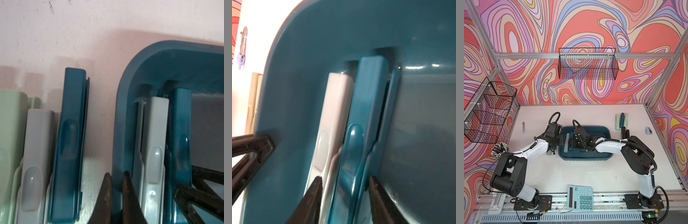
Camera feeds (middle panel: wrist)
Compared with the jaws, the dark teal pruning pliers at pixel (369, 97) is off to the right.
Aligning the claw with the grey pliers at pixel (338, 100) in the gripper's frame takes 0.7cm left and 4.6cm up.
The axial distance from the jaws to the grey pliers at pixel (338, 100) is 4.3cm.
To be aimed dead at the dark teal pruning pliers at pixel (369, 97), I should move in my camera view up.
